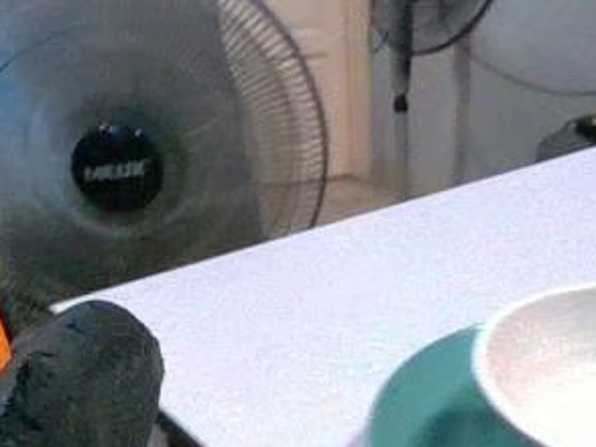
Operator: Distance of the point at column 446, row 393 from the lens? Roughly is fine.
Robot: 36 centimeters
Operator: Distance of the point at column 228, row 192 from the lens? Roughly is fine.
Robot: 90 centimeters
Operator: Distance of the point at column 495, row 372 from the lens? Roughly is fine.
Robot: 31 centimeters
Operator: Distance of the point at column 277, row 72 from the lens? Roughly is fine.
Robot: 89 centimeters
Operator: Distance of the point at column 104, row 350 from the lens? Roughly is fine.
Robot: 9 centimeters
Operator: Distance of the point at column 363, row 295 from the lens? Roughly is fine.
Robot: 53 centimeters
